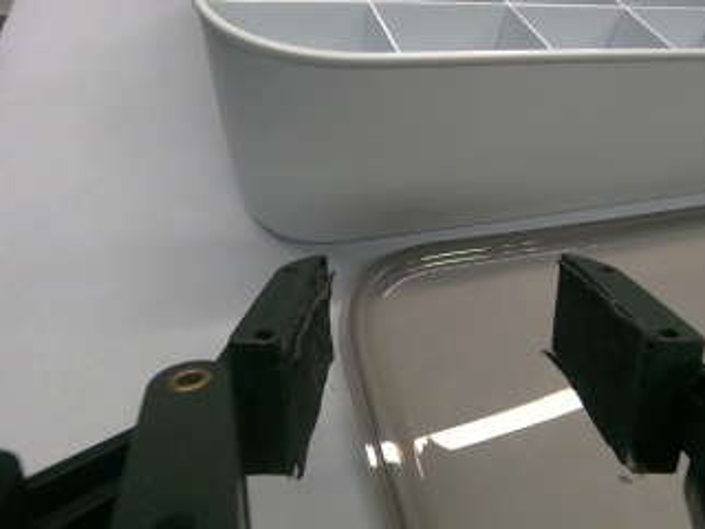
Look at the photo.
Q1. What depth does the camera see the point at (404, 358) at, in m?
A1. 0.152

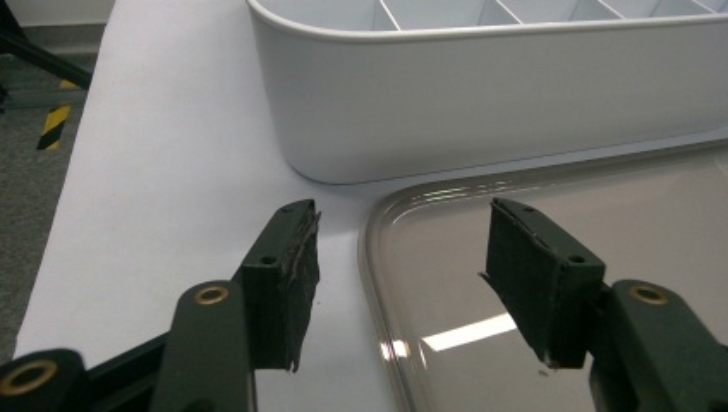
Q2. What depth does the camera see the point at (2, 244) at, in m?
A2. 0.851

